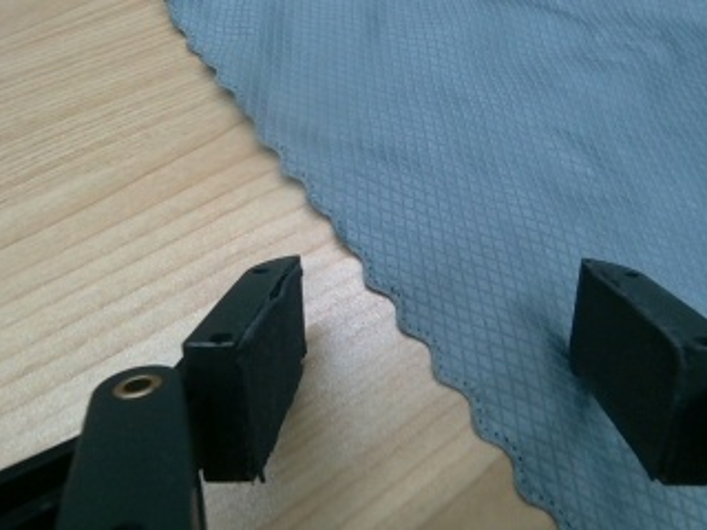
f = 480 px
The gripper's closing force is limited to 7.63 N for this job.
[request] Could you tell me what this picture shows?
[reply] A blue-grey cloth with a scalloped edge lies on a light wooden surface, with two black gripper fingers reaching in from the bottom and right.
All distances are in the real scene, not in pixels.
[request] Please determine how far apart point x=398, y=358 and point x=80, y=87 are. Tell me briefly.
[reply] Point x=398, y=358 and point x=80, y=87 sit about 13.3 cm from each other.
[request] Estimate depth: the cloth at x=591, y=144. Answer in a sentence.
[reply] The camera is separated from the cloth at x=591, y=144 by 13.5 cm.
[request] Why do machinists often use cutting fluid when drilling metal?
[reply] It cools and lubricates the drill bit, which helps it cut cleanly and last longer.
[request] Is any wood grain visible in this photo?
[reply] Yes, the pale surface shows clear wood grain.
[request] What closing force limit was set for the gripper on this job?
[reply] 7.63 N
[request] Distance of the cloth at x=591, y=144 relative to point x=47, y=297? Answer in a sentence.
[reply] The distance from point x=47, y=297 to the cloth at x=591, y=144 is 14.9 cm.
